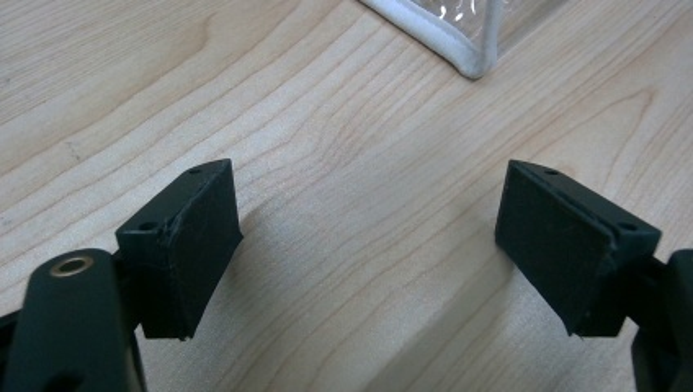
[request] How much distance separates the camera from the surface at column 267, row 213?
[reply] 4.3 in
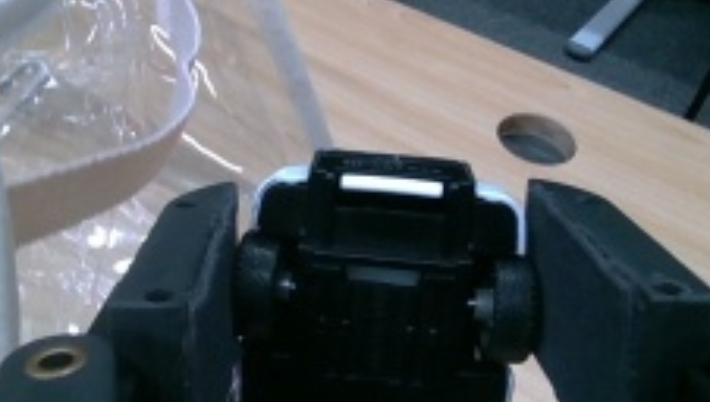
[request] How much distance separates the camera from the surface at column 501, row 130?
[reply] 17.4 in
